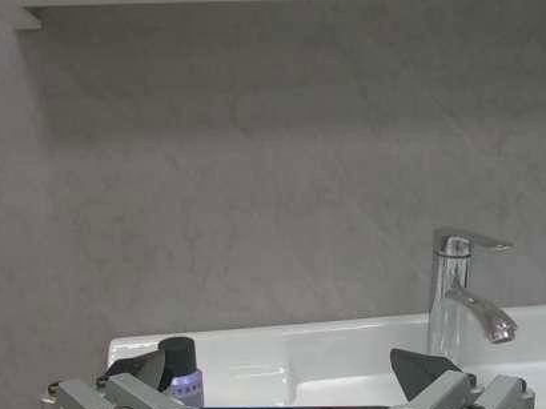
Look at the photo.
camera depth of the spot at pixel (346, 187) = 579 millimetres
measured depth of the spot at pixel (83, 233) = 528 millimetres
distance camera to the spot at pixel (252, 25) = 541 millimetres
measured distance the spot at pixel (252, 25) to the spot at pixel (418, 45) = 201 millimetres
